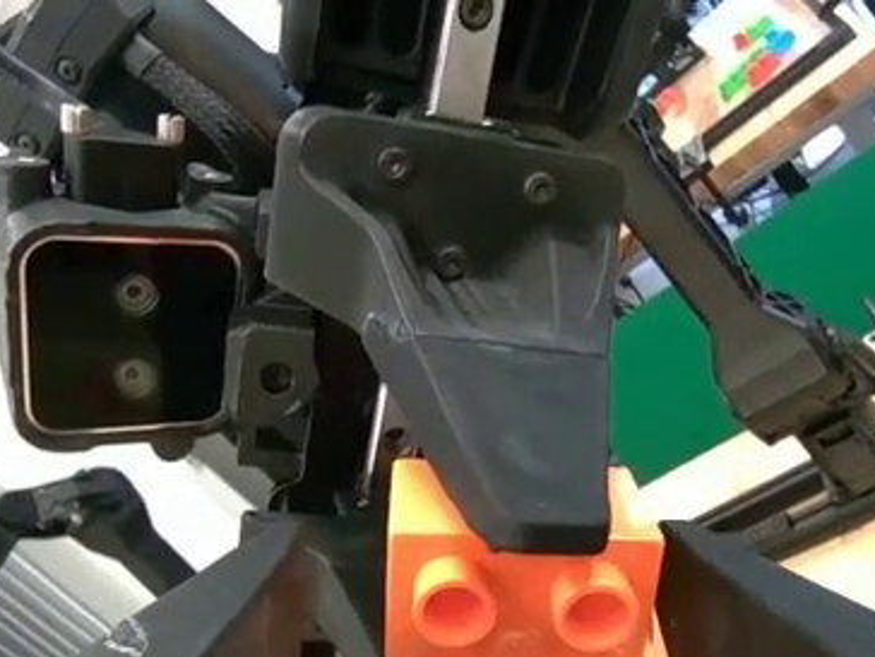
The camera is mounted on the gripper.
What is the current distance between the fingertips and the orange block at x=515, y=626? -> about 17mm
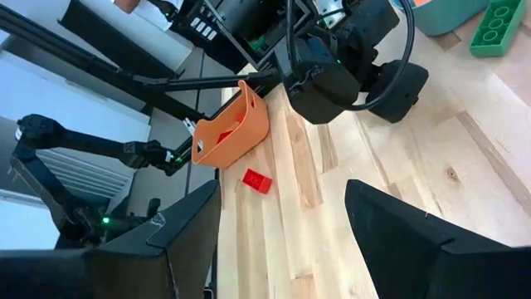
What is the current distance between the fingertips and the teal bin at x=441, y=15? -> about 370mm
